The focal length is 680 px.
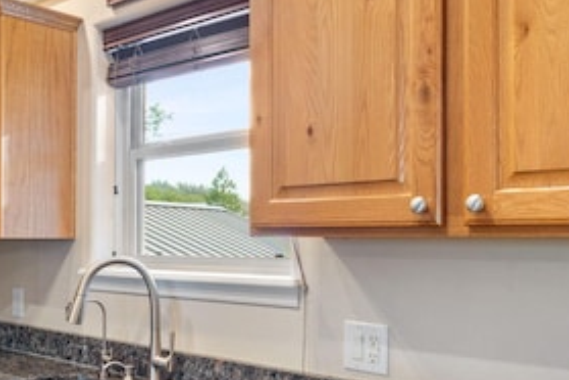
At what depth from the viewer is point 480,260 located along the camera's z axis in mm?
1524

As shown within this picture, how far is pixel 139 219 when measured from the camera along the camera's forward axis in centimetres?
241

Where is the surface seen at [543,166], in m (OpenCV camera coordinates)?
(0.41, -0.03, 1.15)

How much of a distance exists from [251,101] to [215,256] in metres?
0.77

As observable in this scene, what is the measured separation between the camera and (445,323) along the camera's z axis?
1.56 metres

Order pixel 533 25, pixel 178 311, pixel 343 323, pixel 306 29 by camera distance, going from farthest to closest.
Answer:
pixel 178 311 > pixel 343 323 > pixel 306 29 > pixel 533 25

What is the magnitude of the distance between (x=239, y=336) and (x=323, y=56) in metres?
0.89

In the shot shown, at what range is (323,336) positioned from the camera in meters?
1.77

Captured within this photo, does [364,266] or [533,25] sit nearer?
[533,25]

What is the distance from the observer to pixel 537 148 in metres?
1.15

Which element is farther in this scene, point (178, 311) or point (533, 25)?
point (178, 311)

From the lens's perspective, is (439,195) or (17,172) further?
(17,172)

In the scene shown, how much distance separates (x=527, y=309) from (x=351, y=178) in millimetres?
459

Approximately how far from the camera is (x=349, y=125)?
4.53 ft

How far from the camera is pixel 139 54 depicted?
2331mm

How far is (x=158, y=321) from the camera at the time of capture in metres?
2.01

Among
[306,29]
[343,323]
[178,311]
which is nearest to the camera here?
[306,29]

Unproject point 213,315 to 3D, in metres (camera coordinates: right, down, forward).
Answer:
(-0.22, 0.38, 2.03)

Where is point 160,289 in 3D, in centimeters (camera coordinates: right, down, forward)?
(-41, 32, 218)

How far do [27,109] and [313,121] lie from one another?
1350 millimetres

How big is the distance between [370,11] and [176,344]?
3.97 ft

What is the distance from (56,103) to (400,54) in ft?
5.06

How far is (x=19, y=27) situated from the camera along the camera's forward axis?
236 cm
